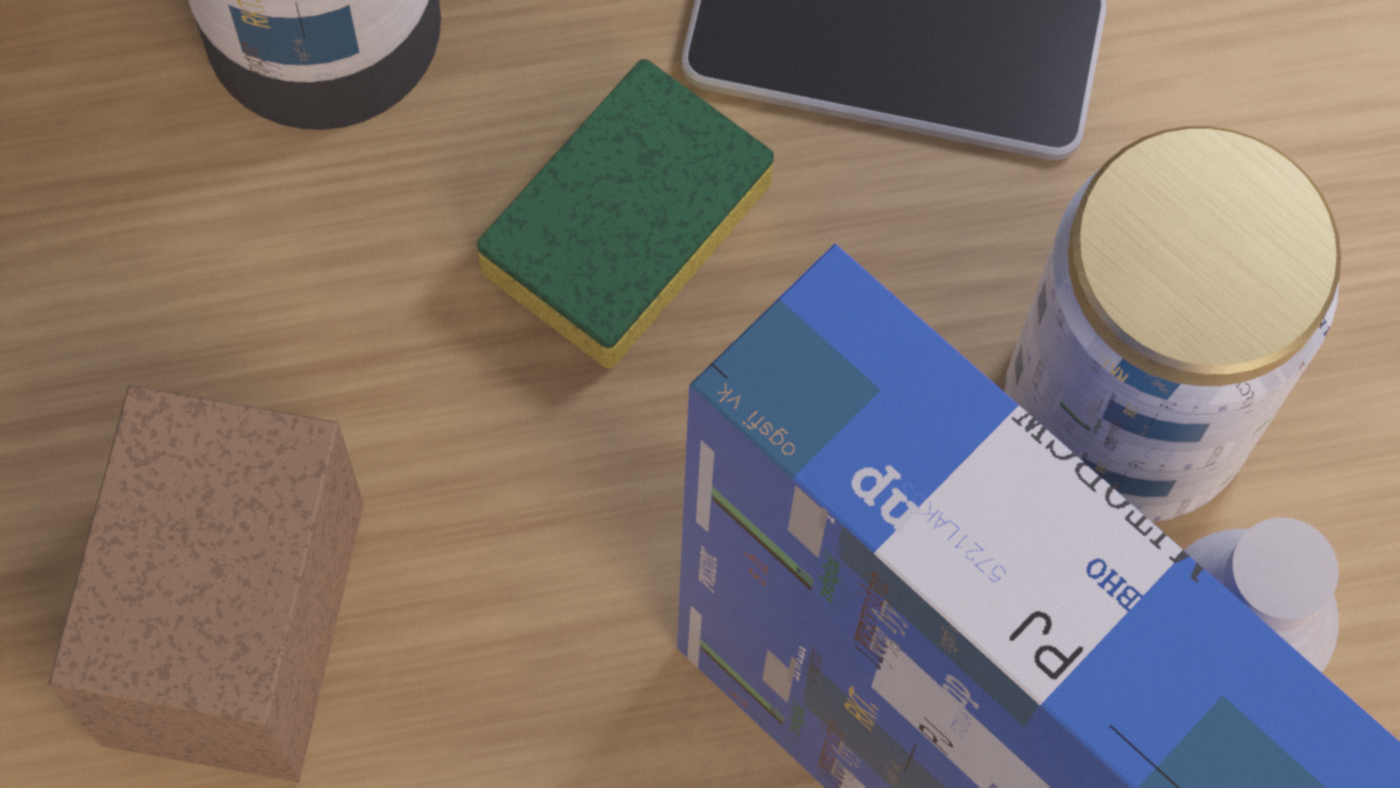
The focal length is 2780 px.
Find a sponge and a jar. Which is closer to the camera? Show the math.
Sponge: at (625, 212), depth ~ 97.4 cm
Jar: at (1178, 312), depth ~ 83.4 cm
Depths: 83.4 < 97.4
Closer: jar
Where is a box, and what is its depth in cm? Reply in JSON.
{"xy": [210, 583], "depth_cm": 86.2}
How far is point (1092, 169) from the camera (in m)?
1.013
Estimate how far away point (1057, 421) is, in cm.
91.2
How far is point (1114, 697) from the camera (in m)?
0.672
